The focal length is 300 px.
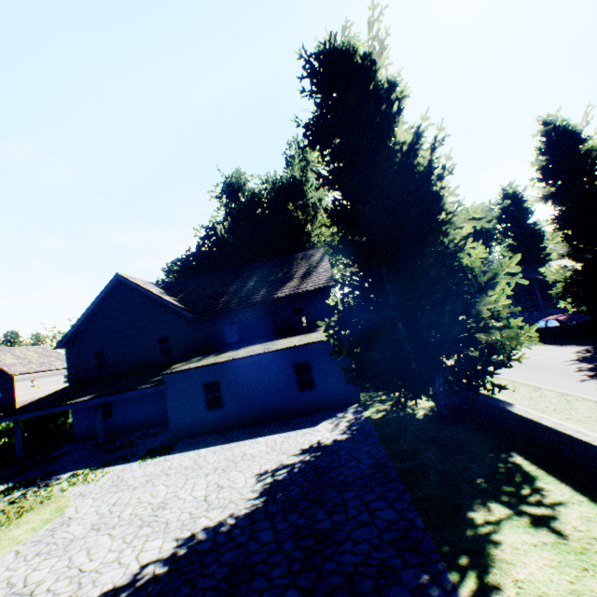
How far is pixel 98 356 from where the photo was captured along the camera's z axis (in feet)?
73.2

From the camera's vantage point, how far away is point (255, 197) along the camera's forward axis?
36.1 m

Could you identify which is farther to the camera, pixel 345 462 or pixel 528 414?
pixel 345 462

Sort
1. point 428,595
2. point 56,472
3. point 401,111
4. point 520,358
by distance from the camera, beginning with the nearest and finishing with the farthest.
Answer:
point 428,595 < point 520,358 < point 401,111 < point 56,472

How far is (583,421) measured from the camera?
25.7 feet

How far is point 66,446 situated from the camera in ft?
65.8

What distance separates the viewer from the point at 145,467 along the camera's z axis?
11984 millimetres

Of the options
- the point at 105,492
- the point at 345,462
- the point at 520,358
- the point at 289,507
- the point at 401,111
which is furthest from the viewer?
the point at 401,111

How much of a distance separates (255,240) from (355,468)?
2705cm

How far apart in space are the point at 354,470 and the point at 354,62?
13.9 meters

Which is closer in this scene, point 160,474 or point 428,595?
point 428,595

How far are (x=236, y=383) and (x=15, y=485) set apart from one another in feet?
33.8

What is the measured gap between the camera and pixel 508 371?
15.0 meters

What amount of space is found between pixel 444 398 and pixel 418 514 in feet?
18.3

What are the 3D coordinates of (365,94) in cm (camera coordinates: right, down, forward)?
(244, -747, 1094)

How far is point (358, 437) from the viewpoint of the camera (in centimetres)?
1030

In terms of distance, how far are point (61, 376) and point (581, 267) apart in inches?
2415

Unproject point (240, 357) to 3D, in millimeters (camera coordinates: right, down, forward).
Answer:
(-3120, 3170, 15977)

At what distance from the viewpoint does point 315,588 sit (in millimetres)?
4527

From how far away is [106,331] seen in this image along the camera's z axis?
22.2 m

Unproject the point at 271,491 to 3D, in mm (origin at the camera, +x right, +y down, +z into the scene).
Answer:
(-699, 5064, 7848)

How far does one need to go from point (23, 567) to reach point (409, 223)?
44.2 ft

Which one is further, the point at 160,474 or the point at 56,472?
the point at 56,472
